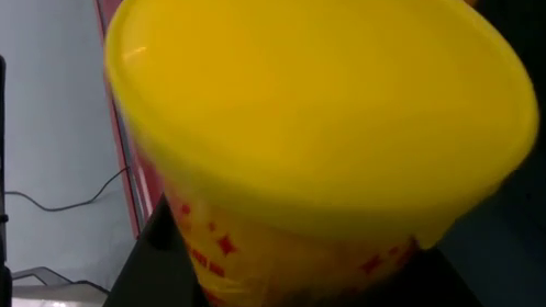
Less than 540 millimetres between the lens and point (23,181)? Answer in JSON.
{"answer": false}
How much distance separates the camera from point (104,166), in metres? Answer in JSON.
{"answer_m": 1.205}
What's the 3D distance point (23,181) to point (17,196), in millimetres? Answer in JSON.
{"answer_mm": 54}
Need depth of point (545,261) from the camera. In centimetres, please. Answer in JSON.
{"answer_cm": 29.8}
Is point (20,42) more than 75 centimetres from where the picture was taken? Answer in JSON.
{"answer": true}
